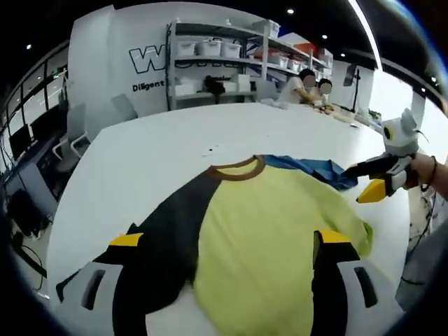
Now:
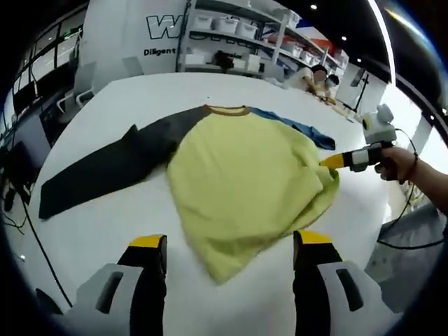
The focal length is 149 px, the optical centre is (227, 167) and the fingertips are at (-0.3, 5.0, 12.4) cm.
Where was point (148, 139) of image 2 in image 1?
[158, 243]
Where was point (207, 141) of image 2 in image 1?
[226, 231]
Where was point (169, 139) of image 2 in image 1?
[183, 244]
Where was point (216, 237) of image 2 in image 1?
out of view
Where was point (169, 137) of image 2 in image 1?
[182, 239]
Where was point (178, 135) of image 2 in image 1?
[191, 233]
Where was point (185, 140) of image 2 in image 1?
[201, 238]
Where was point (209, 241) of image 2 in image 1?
out of view
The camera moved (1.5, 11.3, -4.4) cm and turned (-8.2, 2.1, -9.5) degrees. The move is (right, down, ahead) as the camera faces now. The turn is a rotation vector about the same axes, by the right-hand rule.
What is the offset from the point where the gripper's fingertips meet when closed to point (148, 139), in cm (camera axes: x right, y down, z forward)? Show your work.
In image 1: (158, 243)
Lens distortion: too large to triangulate
Depth ≈ 22.8 cm
Right of the camera ≈ -13.6 cm
Down from the camera ≈ -4.8 cm
Offset = (right, down, depth) − fingertips = (-13.6, -4.8, 22.8) − (-0.3, 5.0, 12.4) = (-13.3, -9.8, 10.4) cm
If I closed now, would that point be between the fingertips? no
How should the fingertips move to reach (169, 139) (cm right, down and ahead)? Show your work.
In image 1: (183, 244)
Lens distortion: too large to triangulate
Depth ≈ 21.4 cm
Right of the camera ≈ -8.9 cm
Down from the camera ≈ -4.3 cm
Offset = (right, down, depth) − fingertips = (-8.9, -4.3, 21.4) − (-0.3, 5.0, 12.4) = (-8.6, -9.3, 9.0) cm
If I closed now, would that point be between the fingertips? no
